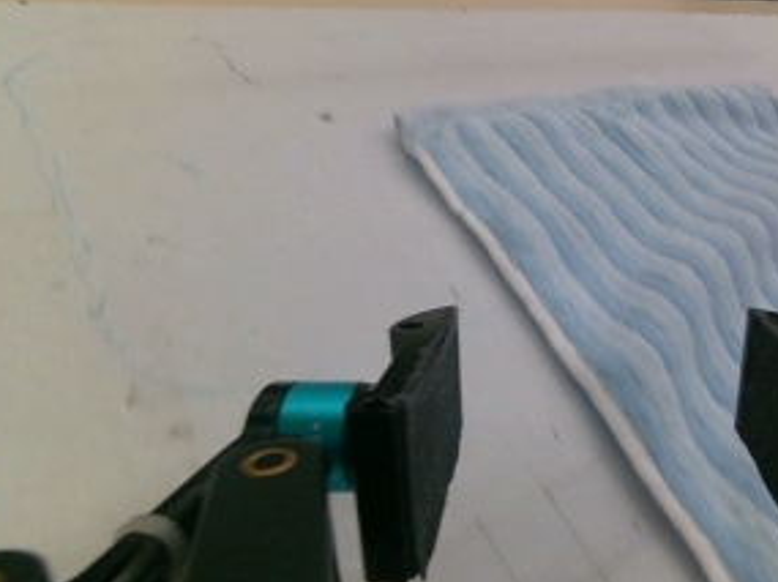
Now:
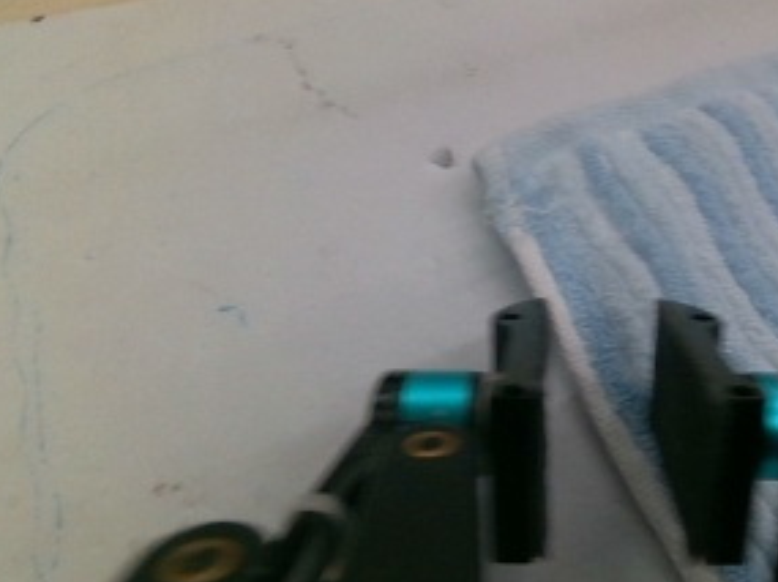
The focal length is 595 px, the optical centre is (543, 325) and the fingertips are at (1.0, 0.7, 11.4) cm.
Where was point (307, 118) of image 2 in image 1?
[232, 84]
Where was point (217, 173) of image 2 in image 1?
[171, 104]
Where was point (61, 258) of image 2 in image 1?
[66, 131]
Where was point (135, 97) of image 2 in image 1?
[107, 56]
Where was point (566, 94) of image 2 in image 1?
[405, 97]
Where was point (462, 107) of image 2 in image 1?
[337, 94]
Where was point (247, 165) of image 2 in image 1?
[192, 103]
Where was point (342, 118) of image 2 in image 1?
[256, 88]
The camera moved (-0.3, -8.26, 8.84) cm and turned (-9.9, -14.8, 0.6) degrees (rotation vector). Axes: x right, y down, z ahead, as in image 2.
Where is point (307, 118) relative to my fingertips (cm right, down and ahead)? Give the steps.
Match in image 1: (232, 84)
Lens distortion: small
Without the rotation = (232, 84) rotated by (9.9, 14.8, -0.6) degrees = (388, -12)
Disparity in y = -12 - 118 = -130 px
Pixels from centre = -12 - 325 = -337 px
Depth = (focal length · move down - pixels from centre · move ahead) / disparity = (595 · (-8.26) - (-337) · 8.84) / (-130) = (-4914.7 - (-2979.08)) / (-130) = -1935.62 / (-130) = 14.9 cm
Right of the camera = (x - centre x) · depth / focal length = (307 - 543) · 14.9 / 595 = -5.9 cm
Down from the camera = (y - centre y) · depth / focal length = (118 - 325) · 14.9 / 595 = -5.2 cm
From the fingertips = (right, down, depth) - fingertips = (-5.9, -5.2, 14.9) - (1.0, 0.7, 11.4) = (-6.9, -5.9, 3.5) cm
Is that point where the fingertips would close? no
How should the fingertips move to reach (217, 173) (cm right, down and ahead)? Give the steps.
Match in image 1: (171, 104)
Lens distortion: small
Without the rotation = (171, 104) rotated by (9.9, 14.8, -0.6) degrees = (337, 16)
Disparity in y = 16 - 173 = -157 px
Pixels from centre = 16 - 325 = -309 px
Depth = (focal length · move down - pixels from centre · move ahead) / disparity = (595 · (-8.26) - (-309) · 8.84) / (-157) = (-4914.7 - (-2731.56)) / (-157) = -2183.14 / (-157) = 13.9 cm
Right of the camera = (x - centre x) · depth / focal length = (217 - 543) · 13.9 / 595 = -7.6 cm
Down from the camera = (y - centre y) · depth / focal length = (173 - 325) · 13.9 / 595 = -3.6 cm
From the fingertips = (right, down, depth) - fingertips = (-7.6, -3.6, 13.9) - (1.0, 0.7, 11.4) = (-8.6, -4.3, 2.5) cm
Is that point where the fingertips would close? no
